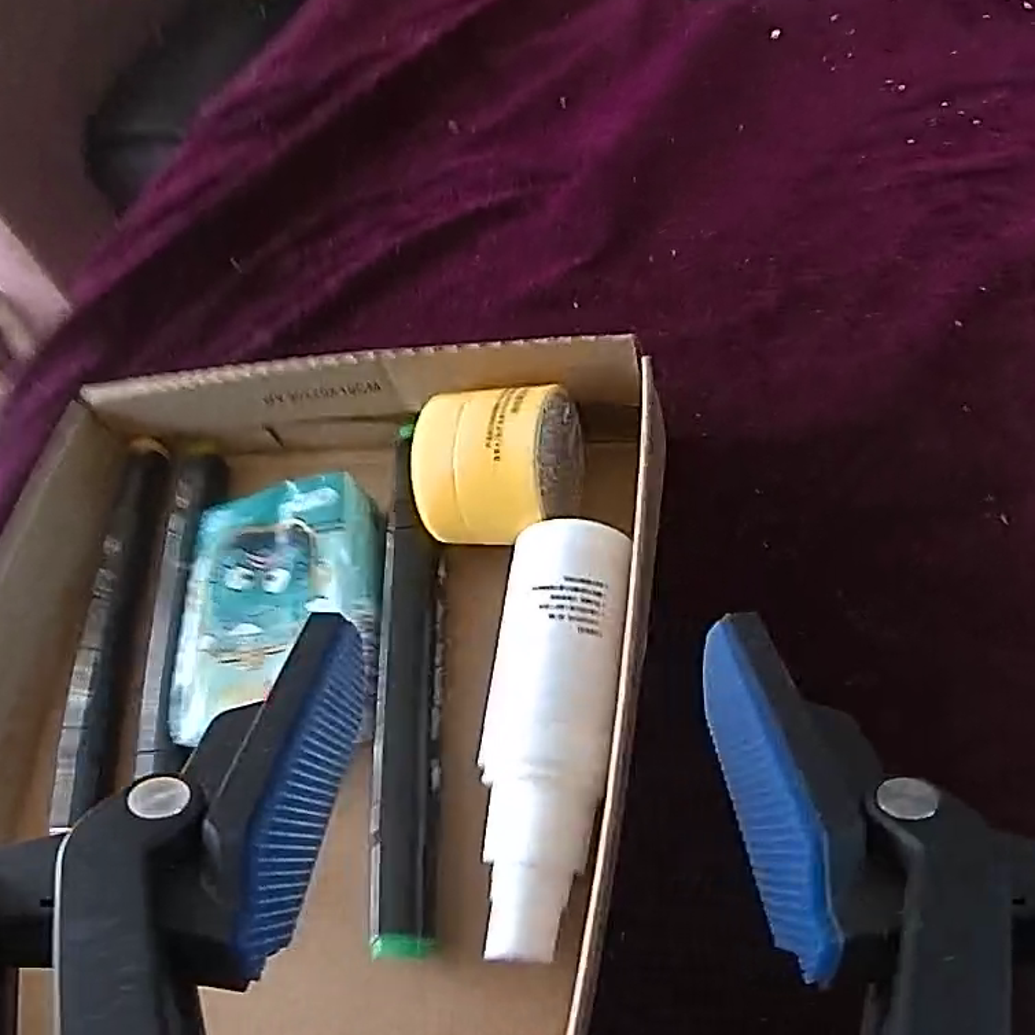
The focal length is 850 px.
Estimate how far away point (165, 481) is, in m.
0.28
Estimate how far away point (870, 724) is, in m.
0.17
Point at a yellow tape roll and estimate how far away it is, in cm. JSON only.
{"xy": [481, 466], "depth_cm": 19.8}
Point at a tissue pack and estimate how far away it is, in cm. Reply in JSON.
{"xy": [268, 596], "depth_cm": 21.4}
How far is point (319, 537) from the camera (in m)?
0.22
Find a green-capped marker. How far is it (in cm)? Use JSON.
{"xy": [405, 706], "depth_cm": 19.0}
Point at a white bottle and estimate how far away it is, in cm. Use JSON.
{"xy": [549, 692], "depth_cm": 16.8}
